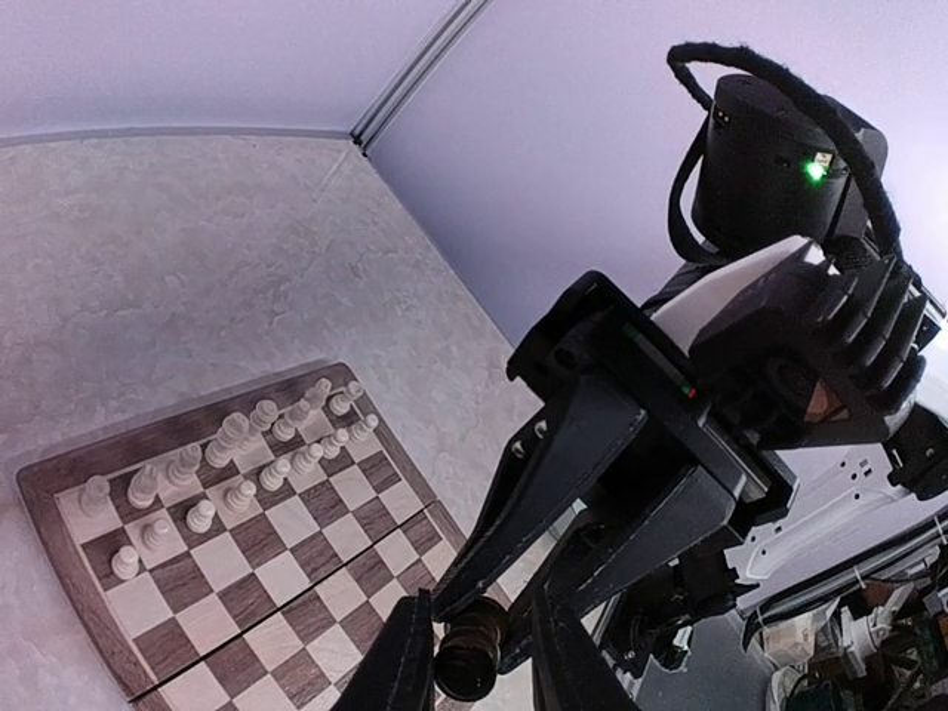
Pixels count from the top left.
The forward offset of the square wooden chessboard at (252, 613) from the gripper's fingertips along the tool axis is 113 mm.
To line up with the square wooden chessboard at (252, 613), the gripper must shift left.
